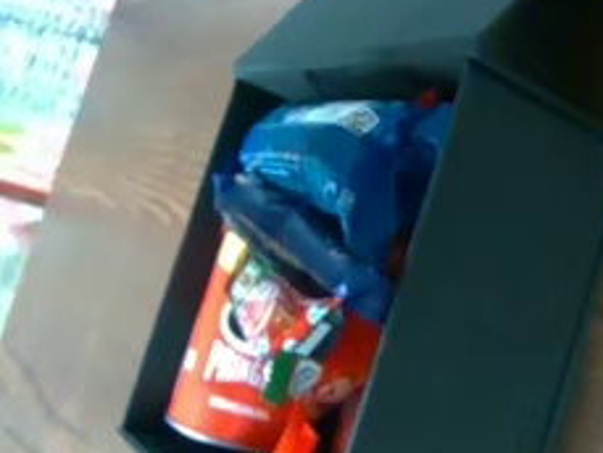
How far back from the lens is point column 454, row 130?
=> approx. 260mm
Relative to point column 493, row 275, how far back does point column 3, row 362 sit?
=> approx. 784mm
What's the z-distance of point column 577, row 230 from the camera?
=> approx. 284mm
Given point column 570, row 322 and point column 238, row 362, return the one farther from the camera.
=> point column 238, row 362
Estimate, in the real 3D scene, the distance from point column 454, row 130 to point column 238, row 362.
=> approx. 160mm
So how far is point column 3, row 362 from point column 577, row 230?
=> approx. 890mm
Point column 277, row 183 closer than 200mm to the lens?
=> no
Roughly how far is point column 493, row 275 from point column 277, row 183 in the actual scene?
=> approx. 108mm
